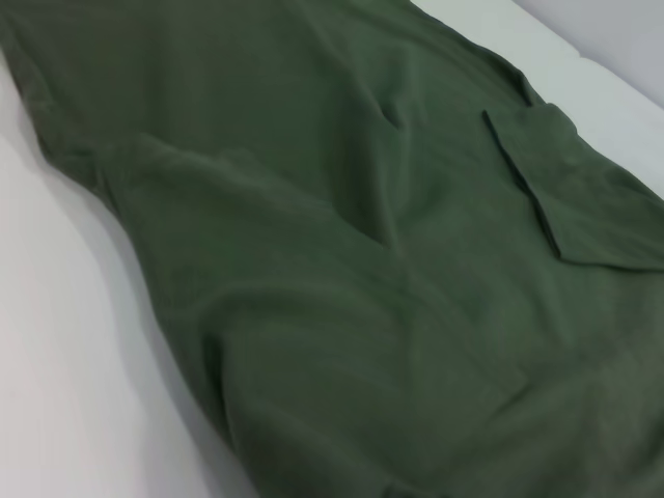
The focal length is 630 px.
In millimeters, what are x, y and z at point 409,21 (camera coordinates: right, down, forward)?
(84, -232, 636)

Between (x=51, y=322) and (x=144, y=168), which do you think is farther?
(x=144, y=168)

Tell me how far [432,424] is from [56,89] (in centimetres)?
24.5

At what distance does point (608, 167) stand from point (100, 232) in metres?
0.440

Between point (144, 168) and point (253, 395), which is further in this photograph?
point (144, 168)

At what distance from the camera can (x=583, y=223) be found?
460 mm

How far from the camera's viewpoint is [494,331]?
1.062ft

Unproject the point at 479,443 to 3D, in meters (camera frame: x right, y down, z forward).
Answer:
(0.064, 0.079, 0.264)

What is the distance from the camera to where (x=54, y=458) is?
0.641 feet

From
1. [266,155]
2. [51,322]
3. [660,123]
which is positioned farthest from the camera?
[660,123]

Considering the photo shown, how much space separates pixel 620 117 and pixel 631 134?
3.9 cm

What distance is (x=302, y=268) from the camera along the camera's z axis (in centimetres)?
29.6

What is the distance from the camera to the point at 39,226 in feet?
0.846

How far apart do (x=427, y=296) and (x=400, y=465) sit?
0.103m

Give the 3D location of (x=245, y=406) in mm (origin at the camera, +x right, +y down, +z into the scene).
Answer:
(-29, 56, 231)

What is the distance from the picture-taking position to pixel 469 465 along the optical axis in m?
0.254

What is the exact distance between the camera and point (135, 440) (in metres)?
0.210

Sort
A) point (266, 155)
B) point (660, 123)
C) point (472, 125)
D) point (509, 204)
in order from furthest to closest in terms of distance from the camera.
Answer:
point (660, 123) → point (472, 125) → point (509, 204) → point (266, 155)

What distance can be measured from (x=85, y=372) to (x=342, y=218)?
165mm

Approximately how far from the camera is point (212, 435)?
0.226 meters

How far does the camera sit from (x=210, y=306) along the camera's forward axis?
0.258m

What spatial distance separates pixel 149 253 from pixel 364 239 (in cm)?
11.6

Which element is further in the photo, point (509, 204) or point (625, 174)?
point (625, 174)
